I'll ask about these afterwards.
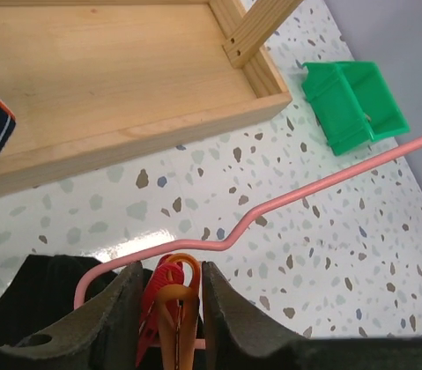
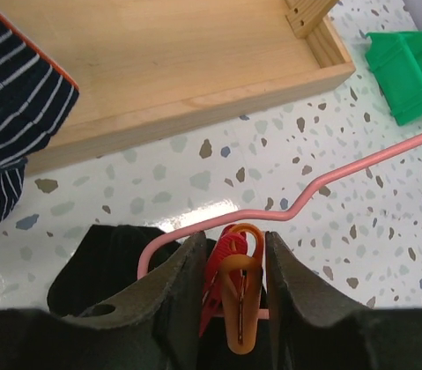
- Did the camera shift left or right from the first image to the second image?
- left
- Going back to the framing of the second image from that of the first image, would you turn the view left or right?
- left
